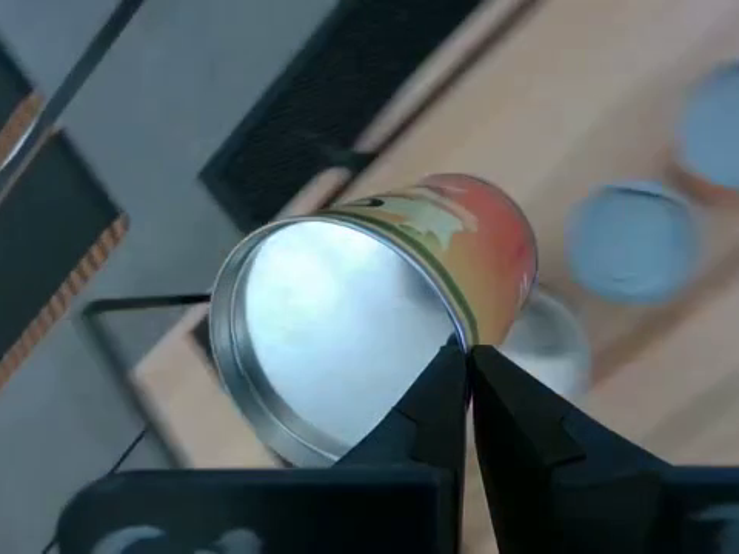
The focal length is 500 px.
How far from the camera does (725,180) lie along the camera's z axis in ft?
0.755

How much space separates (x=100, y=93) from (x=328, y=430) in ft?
6.446

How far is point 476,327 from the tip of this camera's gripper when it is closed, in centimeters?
1.0

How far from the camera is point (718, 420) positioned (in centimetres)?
31.2

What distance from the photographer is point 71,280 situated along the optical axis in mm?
1801

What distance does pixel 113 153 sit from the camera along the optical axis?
1.732 metres

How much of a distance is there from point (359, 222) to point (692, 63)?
28.9 centimetres

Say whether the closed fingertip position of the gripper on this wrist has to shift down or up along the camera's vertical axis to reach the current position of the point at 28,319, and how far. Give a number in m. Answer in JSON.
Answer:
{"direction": "down", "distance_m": 0.132}

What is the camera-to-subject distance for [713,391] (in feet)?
1.030

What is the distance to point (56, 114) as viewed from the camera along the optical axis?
1.885m

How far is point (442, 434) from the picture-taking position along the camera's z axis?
6.6 cm

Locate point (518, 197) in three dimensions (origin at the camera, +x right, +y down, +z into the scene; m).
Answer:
(0.100, -0.053, 0.327)

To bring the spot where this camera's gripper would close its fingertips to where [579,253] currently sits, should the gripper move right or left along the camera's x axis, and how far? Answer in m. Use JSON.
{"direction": "right", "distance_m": 0.091}

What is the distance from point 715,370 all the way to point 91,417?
1894 mm

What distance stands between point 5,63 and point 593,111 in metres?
2.372

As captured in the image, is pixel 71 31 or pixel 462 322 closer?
pixel 462 322

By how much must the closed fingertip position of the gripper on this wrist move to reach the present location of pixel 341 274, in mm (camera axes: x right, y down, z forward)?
(-28, -21, 21)

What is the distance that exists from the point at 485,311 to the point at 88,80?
2.053 m

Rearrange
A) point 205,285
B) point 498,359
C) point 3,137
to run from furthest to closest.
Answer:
point 3,137, point 205,285, point 498,359

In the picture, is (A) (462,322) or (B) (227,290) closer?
(A) (462,322)

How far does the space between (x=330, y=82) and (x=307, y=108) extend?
43mm

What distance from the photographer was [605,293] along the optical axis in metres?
0.252

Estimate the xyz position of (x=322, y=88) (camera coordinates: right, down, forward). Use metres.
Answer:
(-0.055, -0.227, 0.610)

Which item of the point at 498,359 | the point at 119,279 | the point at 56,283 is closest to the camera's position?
the point at 498,359

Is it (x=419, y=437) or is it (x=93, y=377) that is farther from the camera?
(x=93, y=377)

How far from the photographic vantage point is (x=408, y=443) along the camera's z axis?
6.4cm

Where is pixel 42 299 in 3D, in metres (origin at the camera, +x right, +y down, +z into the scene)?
(-1.143, 0.079, 1.868)
